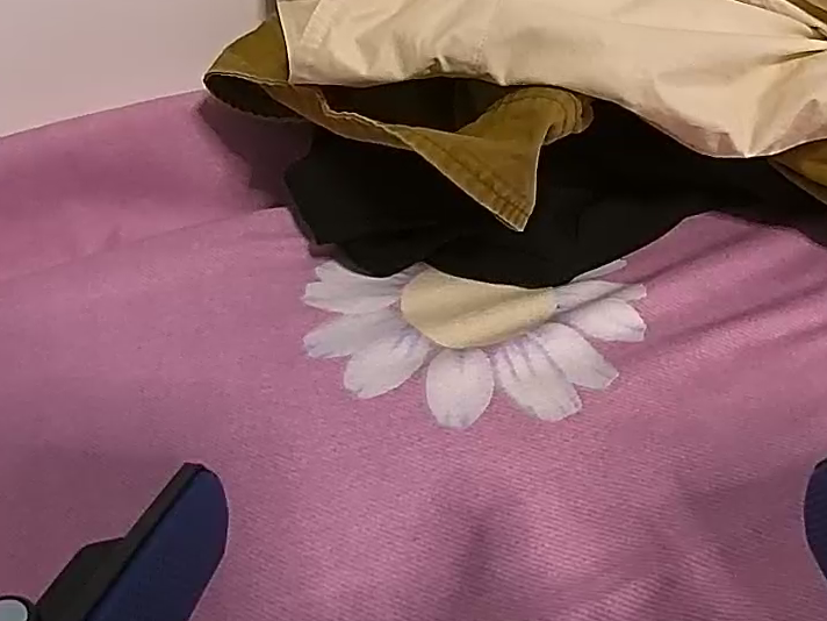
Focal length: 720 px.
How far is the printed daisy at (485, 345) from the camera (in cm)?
29.9
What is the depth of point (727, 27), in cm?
29.2
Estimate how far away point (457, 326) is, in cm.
30.2
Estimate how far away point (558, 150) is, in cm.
34.1
